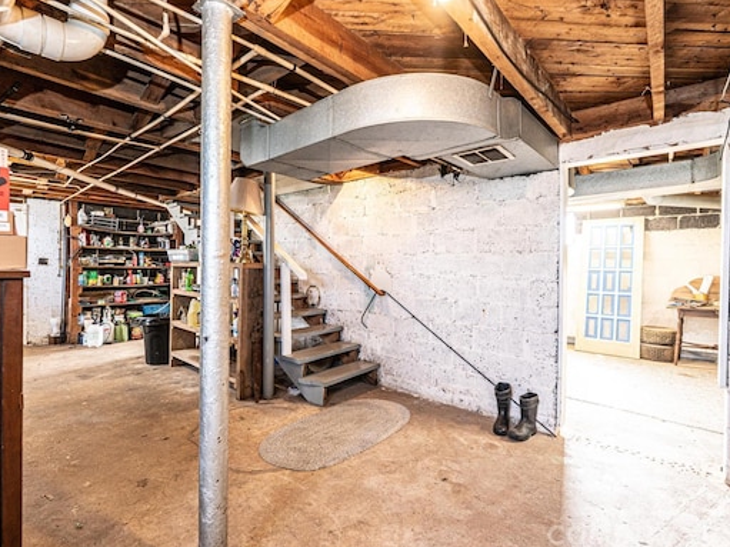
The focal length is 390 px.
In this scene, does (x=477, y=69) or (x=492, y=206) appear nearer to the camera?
(x=477, y=69)

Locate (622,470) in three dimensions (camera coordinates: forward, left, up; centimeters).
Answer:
(262, -164, -126)

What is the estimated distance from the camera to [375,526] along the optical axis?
1.94 meters

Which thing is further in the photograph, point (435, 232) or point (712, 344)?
point (712, 344)

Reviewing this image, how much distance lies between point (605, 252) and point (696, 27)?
4.74 m

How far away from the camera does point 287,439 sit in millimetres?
2842

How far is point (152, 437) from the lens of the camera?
277 cm

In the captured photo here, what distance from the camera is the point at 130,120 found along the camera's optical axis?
3028 mm

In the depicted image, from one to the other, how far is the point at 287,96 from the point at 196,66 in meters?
0.53

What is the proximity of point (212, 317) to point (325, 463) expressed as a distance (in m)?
1.51

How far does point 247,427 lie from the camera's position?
3.02m

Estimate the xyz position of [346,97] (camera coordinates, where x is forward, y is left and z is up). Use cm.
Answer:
(215, 11, 97)

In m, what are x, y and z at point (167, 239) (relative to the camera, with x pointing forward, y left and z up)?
(7.16, 3.73, 0.65)

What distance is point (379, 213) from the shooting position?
4.18 meters

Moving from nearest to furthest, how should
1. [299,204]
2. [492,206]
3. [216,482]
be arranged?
[216,482]
[492,206]
[299,204]

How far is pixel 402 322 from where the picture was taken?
3987 mm

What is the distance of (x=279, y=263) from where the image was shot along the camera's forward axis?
14.4 feet

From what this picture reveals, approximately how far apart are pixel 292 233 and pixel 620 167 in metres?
3.80

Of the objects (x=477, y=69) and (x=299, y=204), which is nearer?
(x=477, y=69)

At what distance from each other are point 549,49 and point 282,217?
368cm

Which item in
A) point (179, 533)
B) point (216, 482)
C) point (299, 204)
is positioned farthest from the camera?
point (299, 204)

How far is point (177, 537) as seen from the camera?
1.79 metres

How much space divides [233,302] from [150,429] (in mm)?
1375
